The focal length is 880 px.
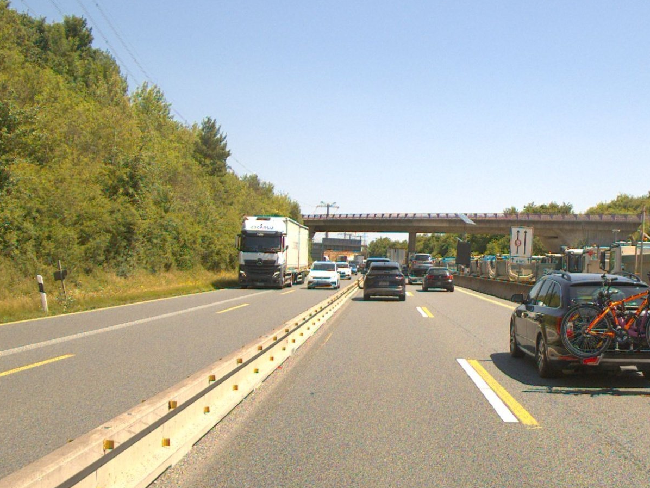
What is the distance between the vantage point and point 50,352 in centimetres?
1504

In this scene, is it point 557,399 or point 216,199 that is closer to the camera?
point 557,399

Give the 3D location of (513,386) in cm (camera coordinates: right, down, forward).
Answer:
(239, 173, 1098)

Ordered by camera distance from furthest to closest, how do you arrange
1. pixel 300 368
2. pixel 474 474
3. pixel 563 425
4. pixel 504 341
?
pixel 504 341
pixel 300 368
pixel 563 425
pixel 474 474

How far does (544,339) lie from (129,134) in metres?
45.8

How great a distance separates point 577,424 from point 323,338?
33.0 feet

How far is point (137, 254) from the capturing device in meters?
47.1

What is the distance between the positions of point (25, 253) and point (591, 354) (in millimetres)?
25679

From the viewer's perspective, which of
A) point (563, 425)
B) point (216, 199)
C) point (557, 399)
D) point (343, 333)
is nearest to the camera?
point (563, 425)

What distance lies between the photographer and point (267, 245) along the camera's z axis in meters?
52.9

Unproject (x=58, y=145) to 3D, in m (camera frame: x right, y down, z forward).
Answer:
(-12.46, -4.40, 42.87)

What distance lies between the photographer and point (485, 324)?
902 inches

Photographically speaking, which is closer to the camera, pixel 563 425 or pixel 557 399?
pixel 563 425

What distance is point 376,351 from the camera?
1552 centimetres

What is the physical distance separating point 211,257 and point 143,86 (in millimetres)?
19770

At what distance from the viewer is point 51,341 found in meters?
17.0

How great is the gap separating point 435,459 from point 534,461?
78cm

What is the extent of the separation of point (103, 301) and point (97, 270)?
328 inches

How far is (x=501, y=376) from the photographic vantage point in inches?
472

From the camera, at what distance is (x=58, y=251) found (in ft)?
113

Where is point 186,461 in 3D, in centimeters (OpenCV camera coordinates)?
(-106, 159, 687)

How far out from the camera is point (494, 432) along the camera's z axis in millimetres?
8015

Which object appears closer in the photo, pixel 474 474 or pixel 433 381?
pixel 474 474
